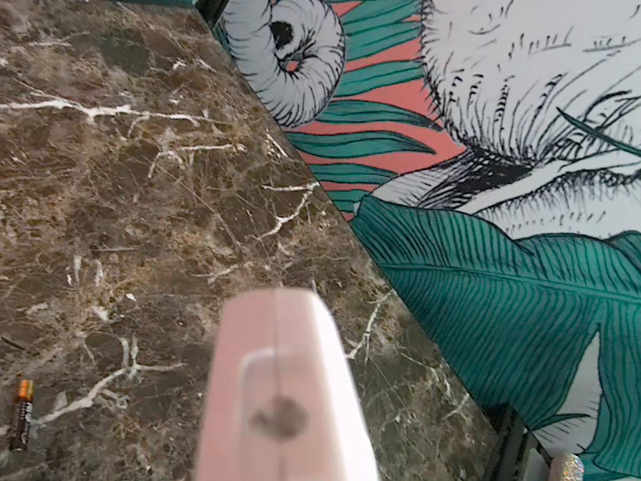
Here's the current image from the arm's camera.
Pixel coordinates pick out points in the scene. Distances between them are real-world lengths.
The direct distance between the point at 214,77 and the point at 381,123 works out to 0.24 m.
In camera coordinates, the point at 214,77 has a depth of 0.66 m.
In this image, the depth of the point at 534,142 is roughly 0.62 m.
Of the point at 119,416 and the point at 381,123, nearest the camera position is the point at 119,416.
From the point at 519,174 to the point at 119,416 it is 0.54 m.
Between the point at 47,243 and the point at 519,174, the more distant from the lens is the point at 519,174.
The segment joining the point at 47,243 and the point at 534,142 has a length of 0.55 m.
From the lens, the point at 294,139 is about 0.79 m away.
